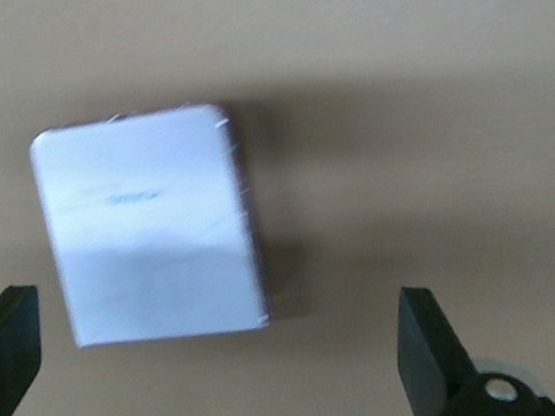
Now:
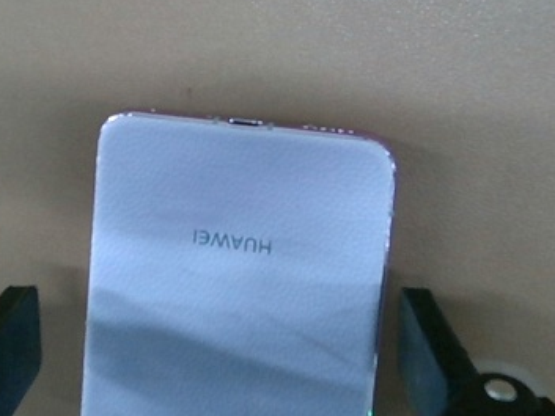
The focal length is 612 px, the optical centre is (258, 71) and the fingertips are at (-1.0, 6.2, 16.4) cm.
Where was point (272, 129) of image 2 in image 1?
[138, 117]
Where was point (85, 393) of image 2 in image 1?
[75, 322]
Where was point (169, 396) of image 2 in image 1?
[126, 310]
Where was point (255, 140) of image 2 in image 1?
[127, 128]
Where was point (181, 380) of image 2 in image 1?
[131, 297]
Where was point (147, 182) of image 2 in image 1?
[69, 174]
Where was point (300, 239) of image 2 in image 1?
[174, 184]
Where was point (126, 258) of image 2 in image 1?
[72, 226]
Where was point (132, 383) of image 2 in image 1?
[101, 308]
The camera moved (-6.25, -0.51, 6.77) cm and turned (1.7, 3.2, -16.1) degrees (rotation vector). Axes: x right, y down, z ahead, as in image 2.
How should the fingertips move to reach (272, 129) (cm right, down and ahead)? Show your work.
Same point in image 1: (138, 117)
Lens distortion: small
Without the rotation = (138, 117) rotated by (-1.7, -3.2, 16.1) degrees = (91, 95)
Parallax in x = 91 - 272 = -181 px
Pixels from centre = 91 - 258 = -167 px
Depth = (focal length · move right - pixels from centre · move ahead) / parallax = (612 · (-6.25) - (-167) · 6.77) / (-181) = (-3825 - (-1130.59)) / (-181) = -2694.41 / (-181) = 14.9 cm
Right of the camera = (x - centre x) · depth / focal length = (272 - 258) · 14.9 / 612 = 0.3 cm
Down from the camera = (y - centre y) · depth / focal length = (129 - 71) · 14.9 / 612 = 1.4 cm
From the fingertips = (right, down, depth) - fingertips = (0.3, 1.4, 14.9) - (-1.0, 6.2, 16.4) = (1.3, -4.8, -1.5) cm
Is that point where the fingertips would close? no
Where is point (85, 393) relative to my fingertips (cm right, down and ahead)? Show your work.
Same point in image 1: (75, 322)
Lens distortion: small
Without the rotation = (75, 322) rotated by (-1.7, -3.2, 16.1) degrees = (-33, 281)
Parallax in x = -33 - 85 = -118 px
Pixels from centre = -33 - 258 = -291 px
Depth = (focal length · move right - pixels from centre · move ahead) / parallax = (612 · (-6.25) - (-291) · 6.77) / (-118) = (-3825 - (-1970.07)) / (-118) = -1854.93 / (-118) = 15.7 cm
Right of the camera ≈ -4.5 cm
Down from the camera ≈ 8.4 cm
From the fingertips = (right, down, depth) - fingertips = (-4.5, 8.4, 15.7) - (-1.0, 6.2, 16.4) = (-3.5, 2.2, -0.7) cm
Is that point where the fingertips would close? no
